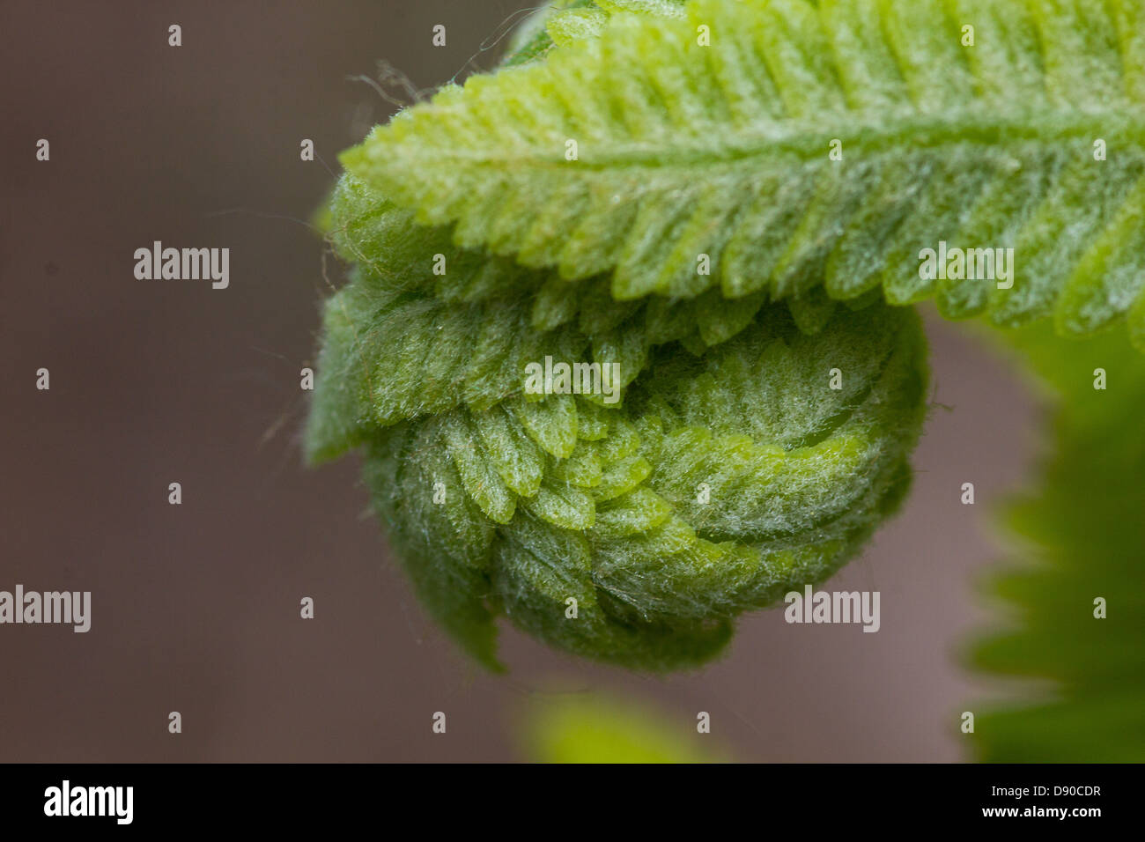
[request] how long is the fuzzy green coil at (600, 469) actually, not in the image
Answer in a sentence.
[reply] The longest measurement of the fuzzy green coil at (600, 469) is around 2.4 cm.
